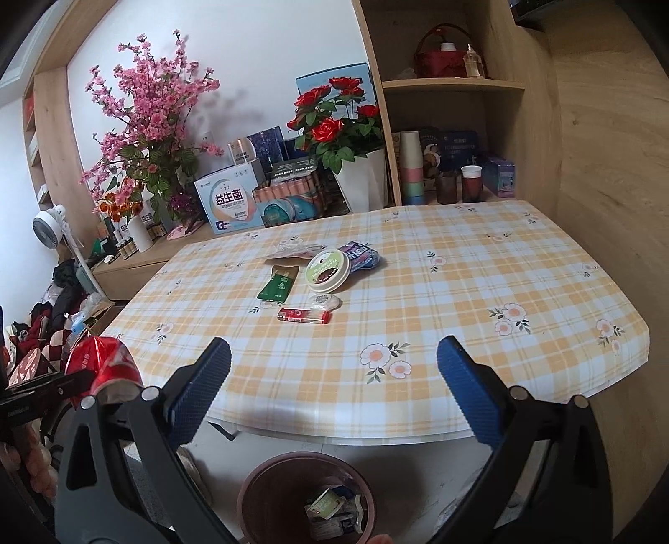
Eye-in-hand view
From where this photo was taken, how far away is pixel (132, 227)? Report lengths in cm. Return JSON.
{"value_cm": 104.0}
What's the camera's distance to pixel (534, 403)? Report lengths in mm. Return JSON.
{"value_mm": 55}
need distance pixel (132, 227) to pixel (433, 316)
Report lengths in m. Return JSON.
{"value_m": 1.425}
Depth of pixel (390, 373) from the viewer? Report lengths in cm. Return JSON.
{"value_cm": 28.7}
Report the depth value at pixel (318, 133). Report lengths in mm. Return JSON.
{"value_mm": 579}
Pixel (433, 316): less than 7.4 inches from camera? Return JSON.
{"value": false}
